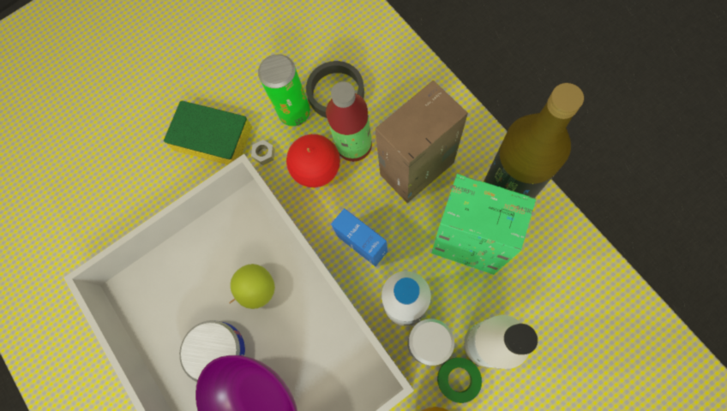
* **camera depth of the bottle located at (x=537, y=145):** 22.7 in.
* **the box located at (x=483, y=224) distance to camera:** 23.7 in.
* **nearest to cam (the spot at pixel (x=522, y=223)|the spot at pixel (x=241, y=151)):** The spot at pixel (x=522, y=223).
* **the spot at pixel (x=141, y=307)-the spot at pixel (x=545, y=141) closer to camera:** The spot at pixel (x=545, y=141).
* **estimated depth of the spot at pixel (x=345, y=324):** 29.7 in.
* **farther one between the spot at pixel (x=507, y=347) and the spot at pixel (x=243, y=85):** The spot at pixel (x=243, y=85).
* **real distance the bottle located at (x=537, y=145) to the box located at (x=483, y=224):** 4.2 in.
